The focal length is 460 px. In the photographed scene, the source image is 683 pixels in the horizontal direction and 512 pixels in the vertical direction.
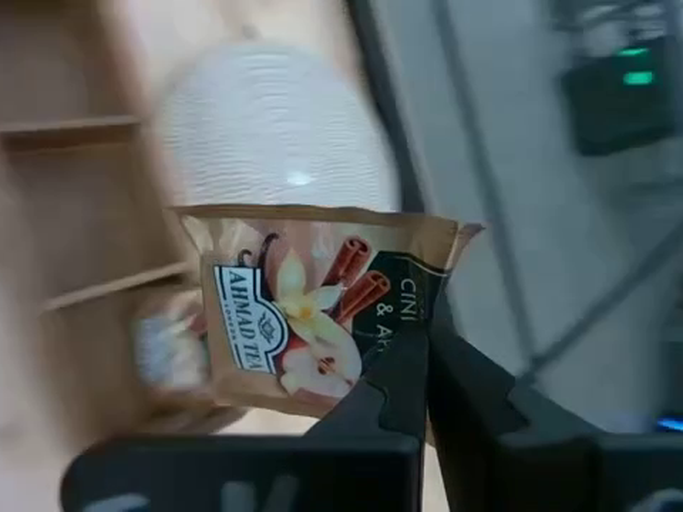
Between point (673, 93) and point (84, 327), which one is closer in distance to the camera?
point (84, 327)

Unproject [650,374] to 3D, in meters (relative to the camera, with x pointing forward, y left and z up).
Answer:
(2.923, -2.080, -0.800)

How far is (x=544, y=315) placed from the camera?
7.034 feet

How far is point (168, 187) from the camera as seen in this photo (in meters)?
0.245

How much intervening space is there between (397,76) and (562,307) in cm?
218.3

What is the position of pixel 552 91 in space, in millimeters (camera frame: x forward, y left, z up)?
(2408, -1141, 887)

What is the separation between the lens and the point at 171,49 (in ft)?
0.992

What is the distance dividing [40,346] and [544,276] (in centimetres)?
226.1

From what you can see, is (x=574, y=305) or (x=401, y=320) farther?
(x=574, y=305)

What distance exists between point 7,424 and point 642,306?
3482mm

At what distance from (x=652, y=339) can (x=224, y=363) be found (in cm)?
364.0

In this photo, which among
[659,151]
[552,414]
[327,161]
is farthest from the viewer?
[659,151]

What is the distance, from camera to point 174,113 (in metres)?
0.293

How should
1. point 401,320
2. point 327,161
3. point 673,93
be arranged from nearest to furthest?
1. point 401,320
2. point 327,161
3. point 673,93

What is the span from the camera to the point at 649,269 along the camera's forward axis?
3.025 metres

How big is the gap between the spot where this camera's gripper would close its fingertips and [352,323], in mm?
18

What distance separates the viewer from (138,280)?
9.09 inches

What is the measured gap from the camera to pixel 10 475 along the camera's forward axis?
0.771 ft

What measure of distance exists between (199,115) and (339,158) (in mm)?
110

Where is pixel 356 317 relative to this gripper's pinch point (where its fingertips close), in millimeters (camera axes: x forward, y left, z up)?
(3, 16, 5)

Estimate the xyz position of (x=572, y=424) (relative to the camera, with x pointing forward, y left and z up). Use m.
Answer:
(0.059, -0.031, -0.022)

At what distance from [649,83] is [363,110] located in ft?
8.492

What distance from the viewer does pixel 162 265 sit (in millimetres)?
258

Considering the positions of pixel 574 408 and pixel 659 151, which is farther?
pixel 659 151

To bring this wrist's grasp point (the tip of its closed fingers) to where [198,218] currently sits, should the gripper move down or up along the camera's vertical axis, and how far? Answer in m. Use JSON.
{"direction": "up", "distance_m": 0.029}

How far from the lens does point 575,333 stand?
7.612 ft

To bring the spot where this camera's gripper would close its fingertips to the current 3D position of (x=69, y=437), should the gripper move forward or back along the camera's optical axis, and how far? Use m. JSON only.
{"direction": "forward", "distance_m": 0.108}
